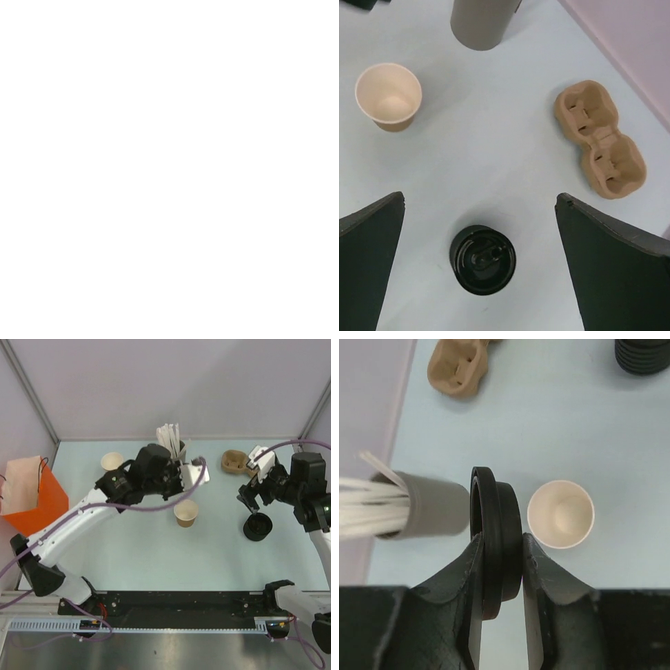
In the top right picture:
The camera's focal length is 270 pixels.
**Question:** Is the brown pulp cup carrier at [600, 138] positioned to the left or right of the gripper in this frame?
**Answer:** right

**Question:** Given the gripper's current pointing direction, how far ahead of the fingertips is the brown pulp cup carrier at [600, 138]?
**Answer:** around 0.250m

